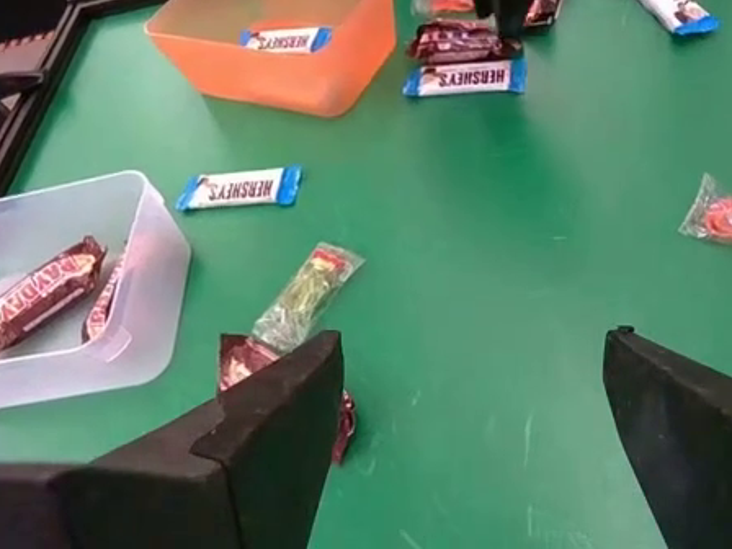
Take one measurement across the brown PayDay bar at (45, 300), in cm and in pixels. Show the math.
Physical span: about 3.3 cm
Endpoints: (27, 274), (55, 315)
Apparent span = sqrt((55 - 27)^2 + (315 - 274)^2) = 50 px
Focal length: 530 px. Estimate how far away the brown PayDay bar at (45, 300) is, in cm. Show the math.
Depth = focal length * physical span / apparent span = 530 * 3.3 / 50 = 35.0 cm
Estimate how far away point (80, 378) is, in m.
0.302
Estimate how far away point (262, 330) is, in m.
0.325
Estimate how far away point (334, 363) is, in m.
0.096
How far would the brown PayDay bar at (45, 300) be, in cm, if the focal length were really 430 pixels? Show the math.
Depth = focal length * physical span / apparent span = 430 * 3.3 / 50 = 28.4 cm
